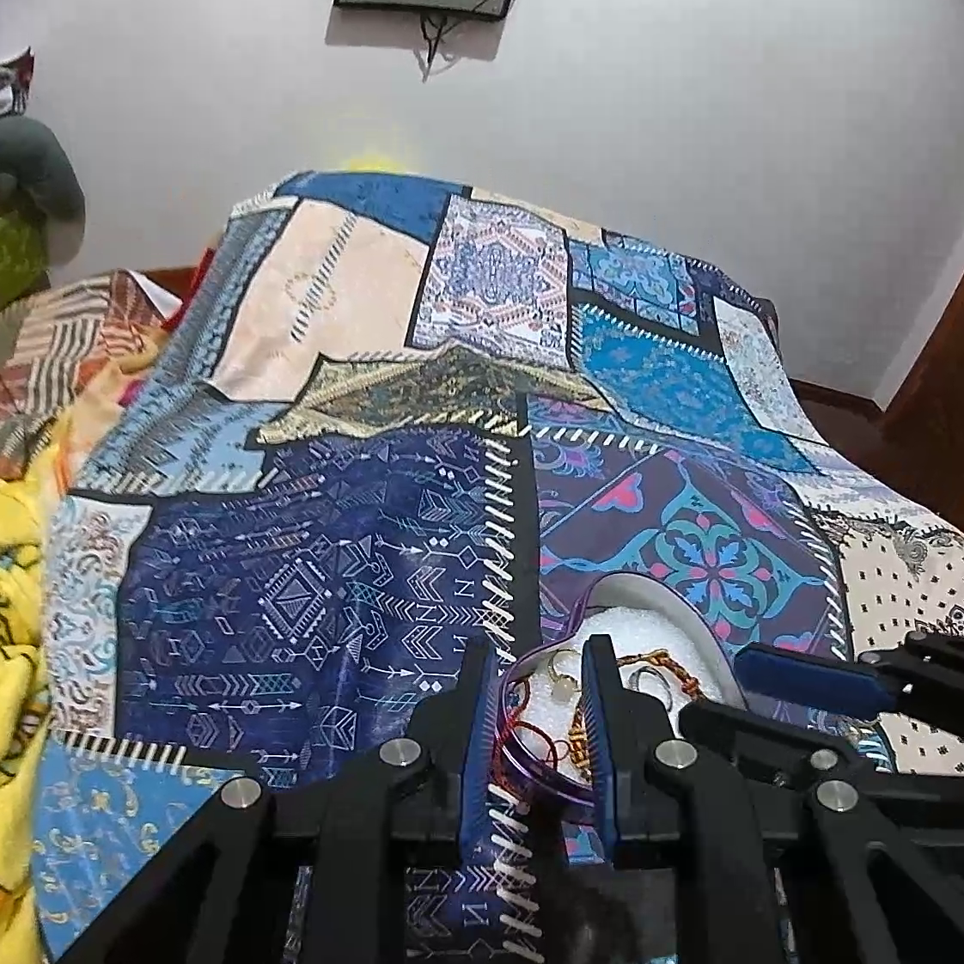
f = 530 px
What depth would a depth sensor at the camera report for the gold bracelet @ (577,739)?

6.7 in

